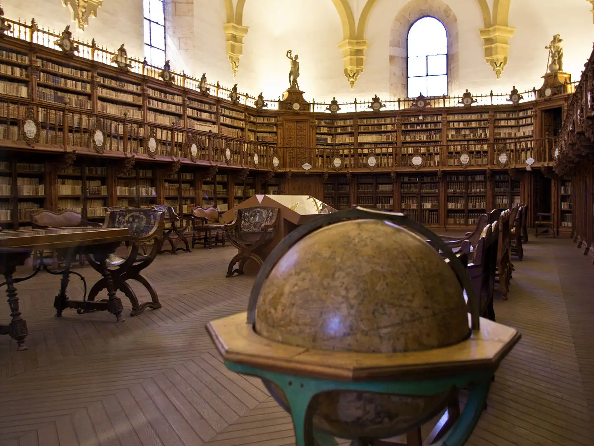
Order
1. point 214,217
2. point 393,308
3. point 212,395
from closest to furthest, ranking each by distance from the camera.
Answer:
point 393,308 → point 212,395 → point 214,217

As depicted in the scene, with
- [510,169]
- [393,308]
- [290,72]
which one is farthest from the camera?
[290,72]

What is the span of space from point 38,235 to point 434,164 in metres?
12.0

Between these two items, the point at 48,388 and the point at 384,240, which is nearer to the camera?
the point at 384,240

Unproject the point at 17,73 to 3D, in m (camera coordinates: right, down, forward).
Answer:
(-5.10, -2.73, 8.92)

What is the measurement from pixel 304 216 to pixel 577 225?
755 cm

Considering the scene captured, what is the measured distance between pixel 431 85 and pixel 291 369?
17490 millimetres

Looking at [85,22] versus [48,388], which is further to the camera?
[85,22]

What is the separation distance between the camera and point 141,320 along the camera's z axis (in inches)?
163

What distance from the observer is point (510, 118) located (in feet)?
45.1

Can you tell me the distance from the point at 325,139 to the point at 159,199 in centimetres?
643

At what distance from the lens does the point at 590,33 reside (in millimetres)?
13552

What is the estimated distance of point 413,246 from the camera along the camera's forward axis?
1.12 meters

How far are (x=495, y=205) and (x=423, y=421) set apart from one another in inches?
541

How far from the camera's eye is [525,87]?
15.0 m

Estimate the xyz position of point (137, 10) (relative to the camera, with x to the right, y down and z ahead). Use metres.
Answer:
(-4.25, -5.68, 12.81)

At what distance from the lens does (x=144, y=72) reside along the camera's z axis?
1141cm

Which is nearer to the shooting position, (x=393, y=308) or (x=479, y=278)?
(x=393, y=308)

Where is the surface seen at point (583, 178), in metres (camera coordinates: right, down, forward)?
(5.83, -0.91, 9.18)

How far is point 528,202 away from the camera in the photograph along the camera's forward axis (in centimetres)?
1314

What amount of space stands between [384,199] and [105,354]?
1258 cm

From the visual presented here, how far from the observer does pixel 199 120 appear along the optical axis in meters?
13.0

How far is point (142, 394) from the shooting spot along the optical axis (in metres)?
2.54
